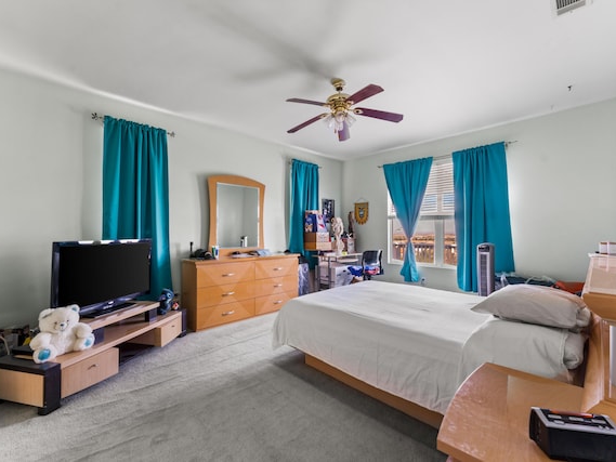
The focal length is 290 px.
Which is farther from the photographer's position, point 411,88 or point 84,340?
point 411,88

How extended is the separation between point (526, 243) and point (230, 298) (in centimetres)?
395

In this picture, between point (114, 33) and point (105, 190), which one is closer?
point (114, 33)

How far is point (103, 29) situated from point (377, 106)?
265 centimetres

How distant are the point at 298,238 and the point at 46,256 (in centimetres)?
332

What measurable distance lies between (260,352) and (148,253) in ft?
5.15

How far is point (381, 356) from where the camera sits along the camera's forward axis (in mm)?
1932

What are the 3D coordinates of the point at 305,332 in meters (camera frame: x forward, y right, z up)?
(2.43, -0.03, -0.86)

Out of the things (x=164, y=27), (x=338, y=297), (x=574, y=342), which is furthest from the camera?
(x=338, y=297)

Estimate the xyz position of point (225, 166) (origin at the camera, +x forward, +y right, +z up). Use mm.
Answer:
(4143, -1211, 947)

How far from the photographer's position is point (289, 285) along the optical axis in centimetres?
450

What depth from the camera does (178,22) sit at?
6.48ft

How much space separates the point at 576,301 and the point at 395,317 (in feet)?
3.30

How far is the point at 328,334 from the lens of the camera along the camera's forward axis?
7.42ft

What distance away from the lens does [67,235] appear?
282 cm

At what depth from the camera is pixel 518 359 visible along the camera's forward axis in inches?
55.4

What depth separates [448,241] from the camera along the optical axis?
4.64 metres

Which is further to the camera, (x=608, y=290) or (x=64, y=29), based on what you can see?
(x=64, y=29)

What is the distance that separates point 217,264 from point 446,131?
3750 mm

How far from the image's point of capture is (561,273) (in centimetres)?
361

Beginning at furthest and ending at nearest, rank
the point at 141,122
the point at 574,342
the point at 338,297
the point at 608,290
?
the point at 141,122 > the point at 338,297 > the point at 574,342 > the point at 608,290

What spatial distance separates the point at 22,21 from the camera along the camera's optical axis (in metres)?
1.94

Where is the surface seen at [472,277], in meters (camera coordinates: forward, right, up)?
(4.16, 2.32, -0.66)
